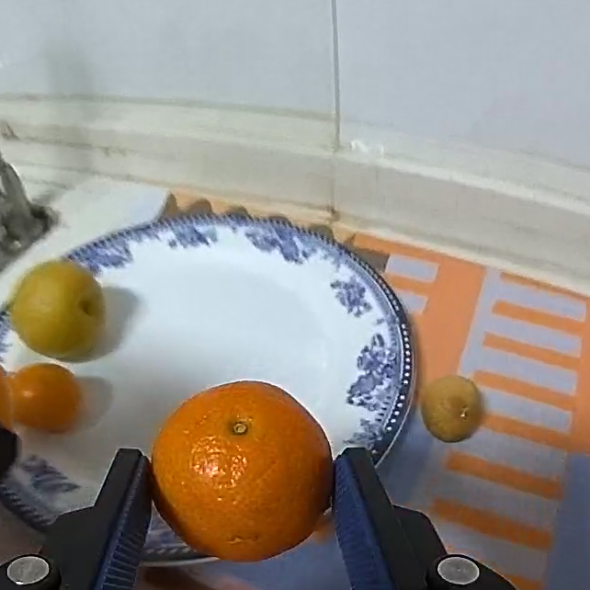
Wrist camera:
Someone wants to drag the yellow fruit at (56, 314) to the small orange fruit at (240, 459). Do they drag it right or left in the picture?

right

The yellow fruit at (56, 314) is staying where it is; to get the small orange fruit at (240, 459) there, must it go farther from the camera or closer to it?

farther

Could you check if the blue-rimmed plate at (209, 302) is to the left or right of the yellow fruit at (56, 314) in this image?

right

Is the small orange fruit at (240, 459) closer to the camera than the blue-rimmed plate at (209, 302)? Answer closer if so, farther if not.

closer

